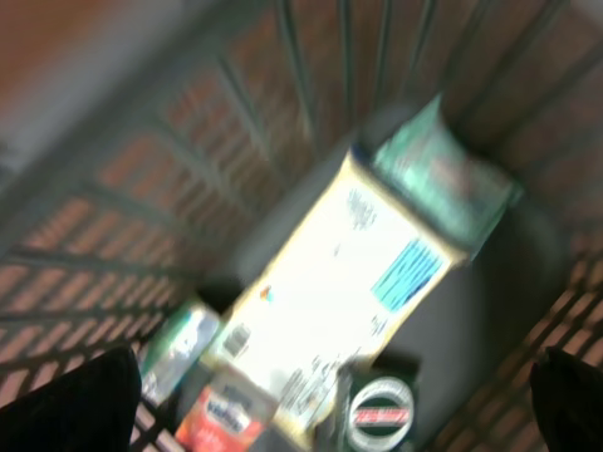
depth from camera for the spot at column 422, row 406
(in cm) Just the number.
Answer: 33.8
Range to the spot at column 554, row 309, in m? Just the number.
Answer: 0.315
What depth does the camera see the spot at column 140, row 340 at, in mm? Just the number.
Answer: 347
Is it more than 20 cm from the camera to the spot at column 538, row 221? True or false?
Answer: true
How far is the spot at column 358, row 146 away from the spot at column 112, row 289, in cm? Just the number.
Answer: 23.0
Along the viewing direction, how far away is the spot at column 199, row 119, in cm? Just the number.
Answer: 18.6
